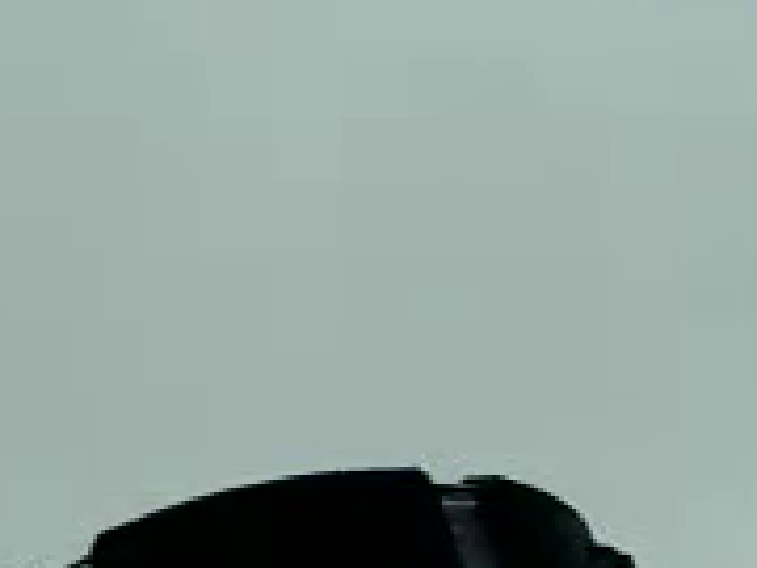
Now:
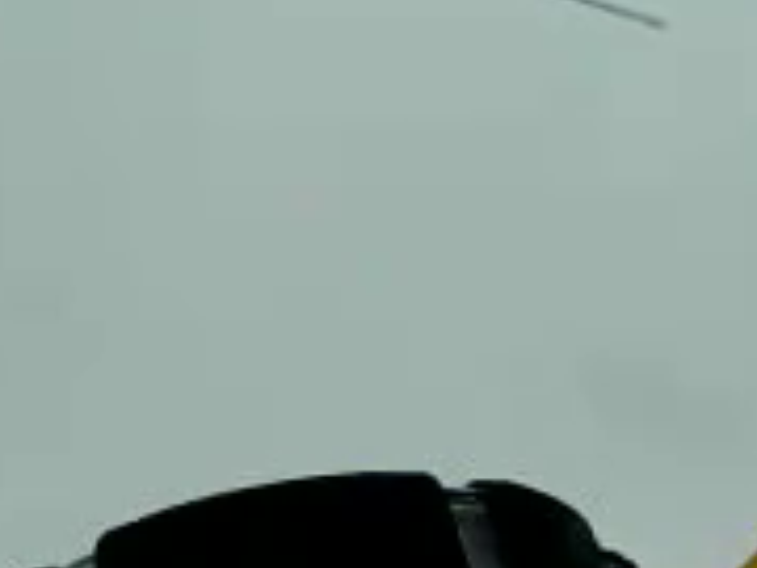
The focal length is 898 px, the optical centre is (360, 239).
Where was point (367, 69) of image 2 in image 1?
[368, 45]
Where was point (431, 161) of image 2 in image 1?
[438, 132]
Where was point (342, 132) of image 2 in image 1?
[346, 112]
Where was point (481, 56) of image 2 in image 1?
[484, 19]
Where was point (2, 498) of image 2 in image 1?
[26, 518]
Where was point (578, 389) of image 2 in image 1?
[606, 347]
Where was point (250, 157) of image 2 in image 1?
[253, 149]
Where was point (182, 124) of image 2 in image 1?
[182, 123]
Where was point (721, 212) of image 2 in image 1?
[743, 150]
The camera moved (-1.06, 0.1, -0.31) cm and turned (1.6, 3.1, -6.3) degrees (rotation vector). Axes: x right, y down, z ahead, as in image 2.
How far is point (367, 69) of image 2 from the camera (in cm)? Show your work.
Same point in image 1: (368, 45)
Lens distortion: small
With the camera's turn undone = (368, 45) rotated by (-1.6, -3.1, 6.3) degrees = (339, 70)
Disparity in x = 339 - 367 = -28 px
Pixels from centre = 339 - 360 = -21 px
Depth = (focal length * move right - pixels from centre * move ahead) / disparity = (898 * (-1.06) - (-21) * (-0.31)) / (-28) = (-951.88 - 6.51) / (-28) = -958.39 / (-28) = 34.2 cm
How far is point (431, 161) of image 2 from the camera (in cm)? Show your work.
Same point in image 1: (438, 132)
Lens distortion: small
With the camera's turn undone = (438, 132) rotated by (-1.6, -3.1, 6.3) degrees = (399, 164)
Disparity in x = 399 - 431 = -32 px
Pixels from centre = 399 - 360 = 39 px
Depth = (focal length * move right - pixels from centre * move ahead) / disparity = (898 * (-1.06) - 39 * (-0.31)) / (-32) = (-951.88 - (-12.09)) / (-32) = -939.79 / (-32) = 29.4 cm
